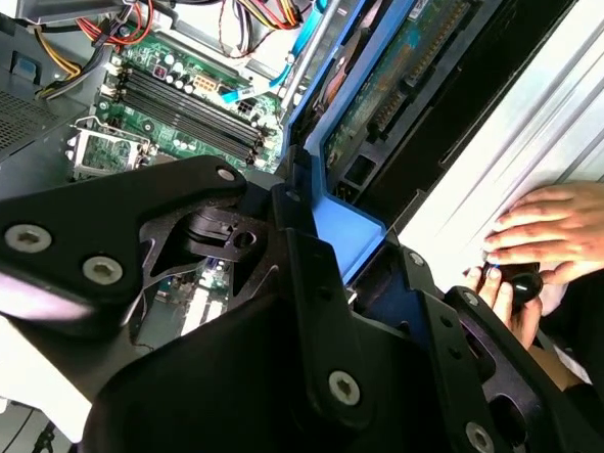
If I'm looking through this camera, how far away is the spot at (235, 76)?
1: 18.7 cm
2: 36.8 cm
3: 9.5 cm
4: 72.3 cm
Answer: 2: 36.8 cm
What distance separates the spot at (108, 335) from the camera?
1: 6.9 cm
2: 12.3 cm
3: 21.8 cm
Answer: 1: 6.9 cm
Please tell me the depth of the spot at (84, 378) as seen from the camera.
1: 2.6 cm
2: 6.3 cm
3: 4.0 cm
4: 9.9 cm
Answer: 2: 6.3 cm
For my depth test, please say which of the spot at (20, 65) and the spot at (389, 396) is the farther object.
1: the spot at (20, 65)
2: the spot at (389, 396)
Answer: 1: the spot at (20, 65)
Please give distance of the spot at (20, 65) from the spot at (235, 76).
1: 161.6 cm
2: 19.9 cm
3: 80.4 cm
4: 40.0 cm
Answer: 2: 19.9 cm
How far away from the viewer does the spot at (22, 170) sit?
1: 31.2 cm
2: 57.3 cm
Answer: 1: 31.2 cm
